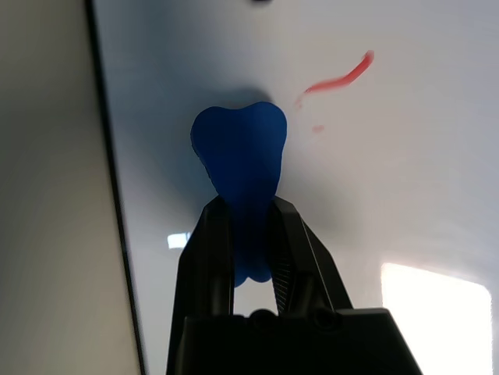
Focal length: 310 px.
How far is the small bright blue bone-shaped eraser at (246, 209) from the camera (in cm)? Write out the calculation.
Actual span ≈ 7.3 cm
Opposite edges: (236, 110), (254, 280)
Span in pixels = √((254 - 236)² + (280 - 110)²) = 171 px
Distance from the camera = focal length × actual span / span in pixels = 310 × 7.3 / 171 = 13.2 cm
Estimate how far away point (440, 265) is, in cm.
16.2
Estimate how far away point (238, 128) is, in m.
0.12
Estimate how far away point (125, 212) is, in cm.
16.4
